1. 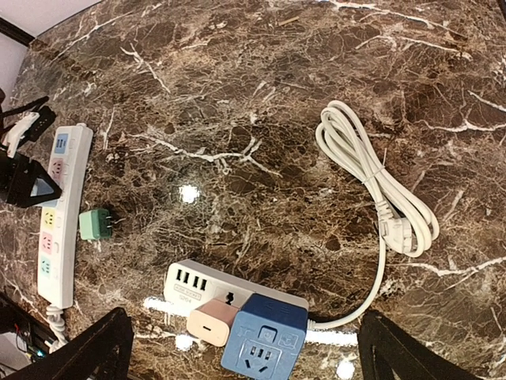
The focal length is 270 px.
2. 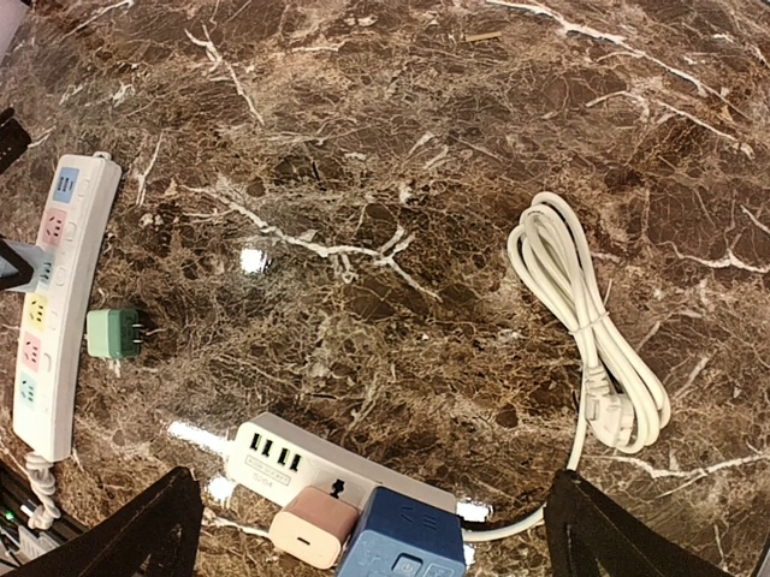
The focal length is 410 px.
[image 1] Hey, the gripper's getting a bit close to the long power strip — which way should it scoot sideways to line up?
left
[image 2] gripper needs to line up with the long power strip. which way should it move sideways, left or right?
left
